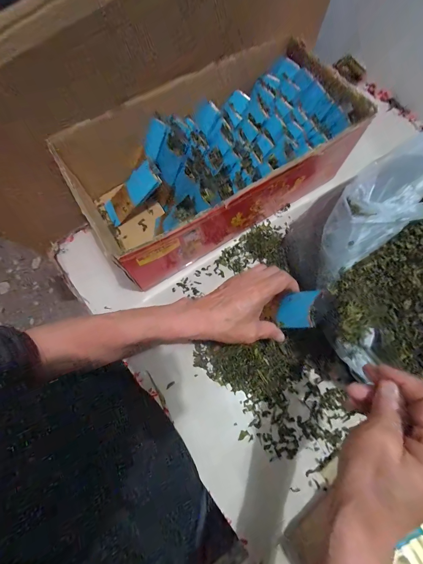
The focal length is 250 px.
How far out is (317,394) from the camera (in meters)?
0.39

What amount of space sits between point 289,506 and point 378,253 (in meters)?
0.36

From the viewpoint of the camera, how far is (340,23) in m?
0.53

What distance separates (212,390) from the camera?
390 millimetres

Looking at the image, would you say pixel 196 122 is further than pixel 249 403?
Yes

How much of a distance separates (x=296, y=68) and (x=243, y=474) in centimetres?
67.0

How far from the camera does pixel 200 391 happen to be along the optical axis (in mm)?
390

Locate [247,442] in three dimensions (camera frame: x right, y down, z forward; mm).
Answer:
(53, 236, 368)

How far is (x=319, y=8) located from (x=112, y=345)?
736 millimetres

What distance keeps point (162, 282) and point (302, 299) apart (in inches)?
9.16

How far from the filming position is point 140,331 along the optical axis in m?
0.31

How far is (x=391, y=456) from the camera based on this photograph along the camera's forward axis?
0.567 ft

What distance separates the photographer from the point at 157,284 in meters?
0.44

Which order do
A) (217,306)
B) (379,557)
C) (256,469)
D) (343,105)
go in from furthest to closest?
(343,105) > (256,469) > (217,306) > (379,557)

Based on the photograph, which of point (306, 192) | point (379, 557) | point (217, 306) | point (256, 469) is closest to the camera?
point (379, 557)

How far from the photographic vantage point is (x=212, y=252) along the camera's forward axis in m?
0.46

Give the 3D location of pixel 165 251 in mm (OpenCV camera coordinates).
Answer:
(-64, -42, 348)

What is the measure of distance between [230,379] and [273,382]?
0.219ft

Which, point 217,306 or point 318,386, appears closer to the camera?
point 217,306

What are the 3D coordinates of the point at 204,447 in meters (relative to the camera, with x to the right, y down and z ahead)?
(-0.010, 0.243, 0.367)

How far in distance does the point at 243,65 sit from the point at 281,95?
3.74 inches

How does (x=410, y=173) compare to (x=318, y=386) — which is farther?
(x=318, y=386)

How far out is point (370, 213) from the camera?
0.32 m
